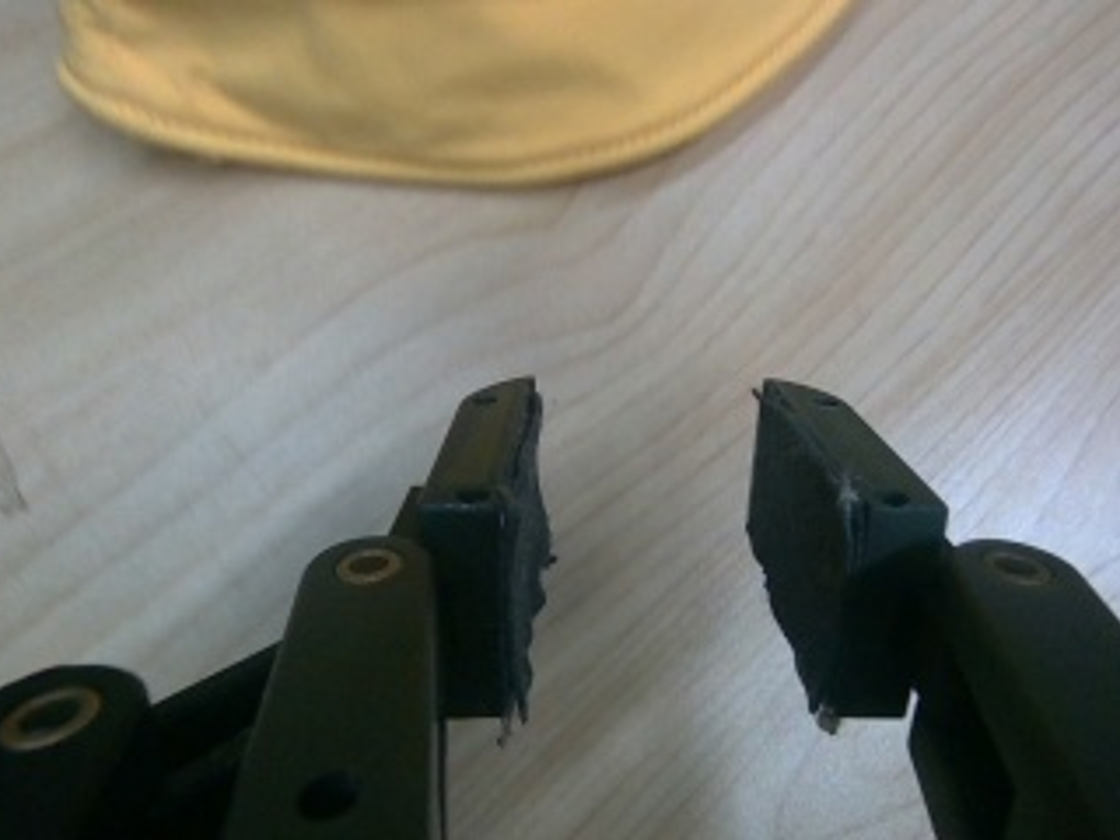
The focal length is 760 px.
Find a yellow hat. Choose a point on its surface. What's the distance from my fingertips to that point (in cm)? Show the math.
Where the fingertips would meet: at (642, 471), depth ≈ 11.4 cm
Yellow hat: at (456, 92), depth ≈ 14.7 cm
Ahead = object depth − fingertip depth = 14.7 − 11.4 = 3.3 cm
Right of the fingertips ≈ -3.3 cm
Down from the fingertips ≈ -7.1 cm
Straight-line distance = √(ahead² + right² + down²) = √(3.3² + (-3.3)² + (-7.1)²) = 8.5 cm
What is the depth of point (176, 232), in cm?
16.2
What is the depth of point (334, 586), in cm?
7.0
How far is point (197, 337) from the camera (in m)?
0.157
